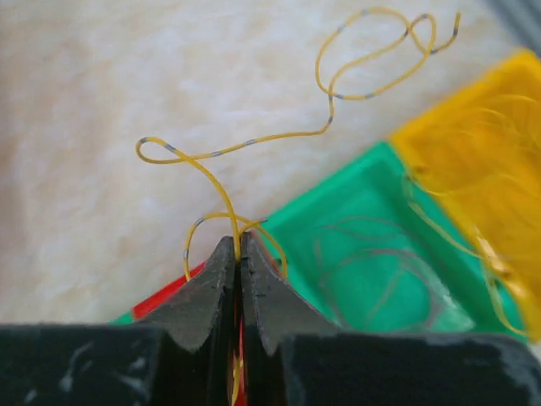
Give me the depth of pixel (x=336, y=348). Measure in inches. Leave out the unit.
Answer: 1.3
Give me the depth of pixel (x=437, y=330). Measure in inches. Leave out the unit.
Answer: 14.0
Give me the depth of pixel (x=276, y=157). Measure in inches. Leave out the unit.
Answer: 16.5
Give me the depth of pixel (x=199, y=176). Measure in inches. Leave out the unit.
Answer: 17.0
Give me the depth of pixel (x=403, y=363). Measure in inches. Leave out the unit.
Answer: 1.3
